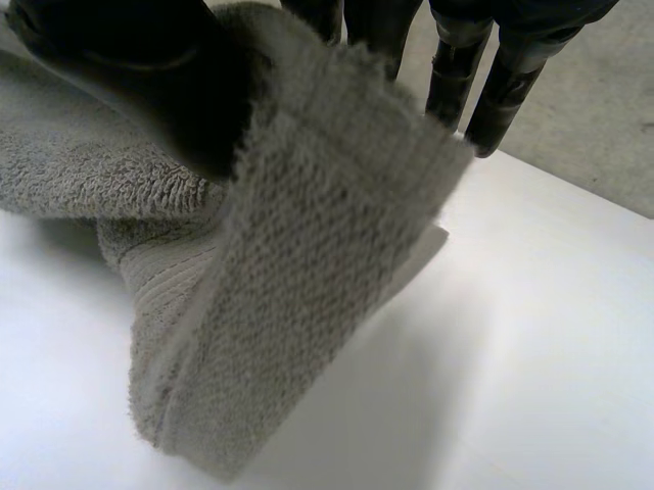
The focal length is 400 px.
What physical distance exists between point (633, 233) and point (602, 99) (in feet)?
0.633

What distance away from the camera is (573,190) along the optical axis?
1.867ft

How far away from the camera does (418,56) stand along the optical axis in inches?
26.05

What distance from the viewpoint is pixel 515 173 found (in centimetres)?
57.4

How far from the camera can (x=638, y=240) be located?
1.563 feet

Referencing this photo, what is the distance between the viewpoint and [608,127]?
0.553 m

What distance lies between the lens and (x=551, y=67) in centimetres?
56.6

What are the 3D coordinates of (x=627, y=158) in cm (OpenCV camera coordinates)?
(42.3, -11.5, 55.3)

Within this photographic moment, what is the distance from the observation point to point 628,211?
558mm

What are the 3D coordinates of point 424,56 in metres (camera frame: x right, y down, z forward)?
(0.166, -0.304, 0.657)

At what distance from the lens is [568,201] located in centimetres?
52.6

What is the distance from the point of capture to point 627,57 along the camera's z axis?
0.516m

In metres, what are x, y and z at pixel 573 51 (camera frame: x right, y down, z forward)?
(0.342, -0.261, 0.545)
